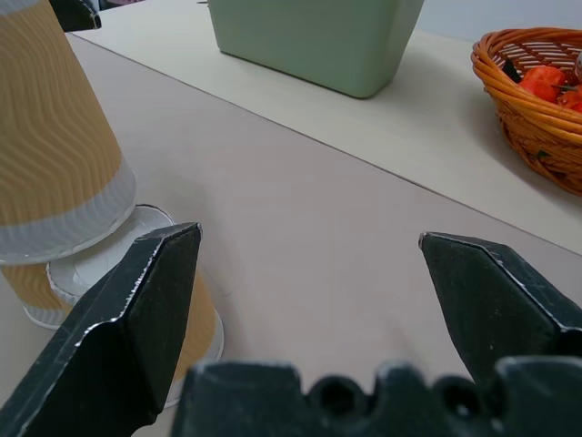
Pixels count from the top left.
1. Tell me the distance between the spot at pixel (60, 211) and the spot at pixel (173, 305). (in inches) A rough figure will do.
3 in
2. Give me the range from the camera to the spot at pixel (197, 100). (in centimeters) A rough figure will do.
42 cm
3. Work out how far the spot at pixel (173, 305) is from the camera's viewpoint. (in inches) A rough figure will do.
3 in
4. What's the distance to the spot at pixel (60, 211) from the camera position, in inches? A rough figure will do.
5 in
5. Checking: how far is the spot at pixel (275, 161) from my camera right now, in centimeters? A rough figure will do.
34 cm
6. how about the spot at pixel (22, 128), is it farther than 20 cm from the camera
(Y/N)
N
